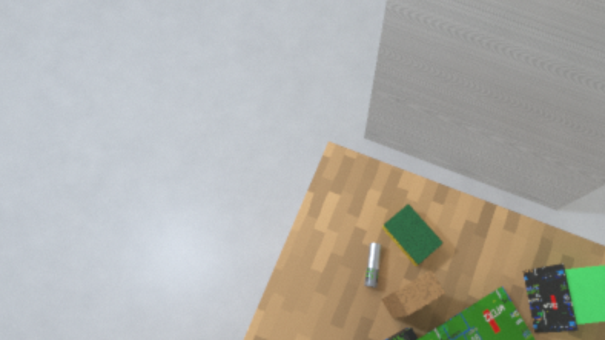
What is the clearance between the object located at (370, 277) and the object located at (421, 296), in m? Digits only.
0.020

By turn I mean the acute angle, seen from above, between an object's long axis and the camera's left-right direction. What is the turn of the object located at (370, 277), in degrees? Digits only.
81

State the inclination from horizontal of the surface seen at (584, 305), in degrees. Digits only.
0

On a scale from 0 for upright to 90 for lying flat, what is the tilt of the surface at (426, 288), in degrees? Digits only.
90

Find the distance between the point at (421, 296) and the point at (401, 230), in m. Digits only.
0.192

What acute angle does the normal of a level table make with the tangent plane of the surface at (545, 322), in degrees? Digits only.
29

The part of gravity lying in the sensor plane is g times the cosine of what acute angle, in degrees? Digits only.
72

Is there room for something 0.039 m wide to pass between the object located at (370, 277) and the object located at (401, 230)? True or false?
false

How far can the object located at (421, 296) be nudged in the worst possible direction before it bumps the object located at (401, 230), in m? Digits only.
0.028

